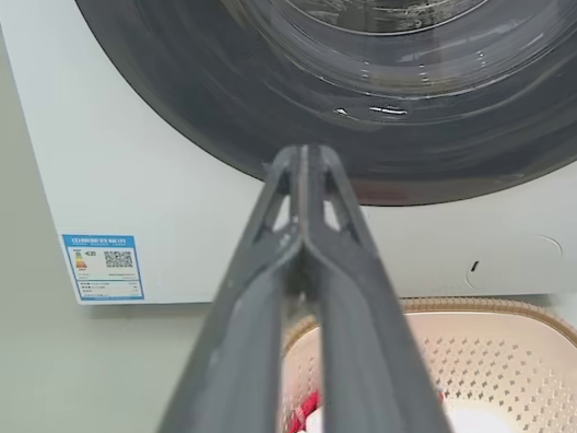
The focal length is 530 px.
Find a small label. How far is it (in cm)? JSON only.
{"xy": [102, 256], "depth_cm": 55.3}
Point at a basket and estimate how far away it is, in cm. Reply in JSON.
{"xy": [514, 365], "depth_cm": 53.3}
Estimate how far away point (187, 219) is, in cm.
52.7
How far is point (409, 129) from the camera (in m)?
0.45
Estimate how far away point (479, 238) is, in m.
0.58
